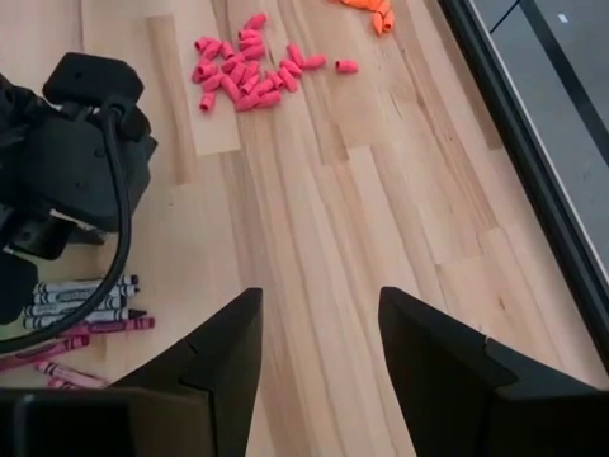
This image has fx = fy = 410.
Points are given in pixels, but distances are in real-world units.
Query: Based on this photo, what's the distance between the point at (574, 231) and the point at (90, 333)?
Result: Around 16.2 inches, point to point.
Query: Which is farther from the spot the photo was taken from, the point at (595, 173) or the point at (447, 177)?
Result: The point at (595, 173), it's more distant.
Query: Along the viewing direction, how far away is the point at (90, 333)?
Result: That's 12.1 inches.
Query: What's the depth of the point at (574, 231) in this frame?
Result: Looks like 14.5 inches.
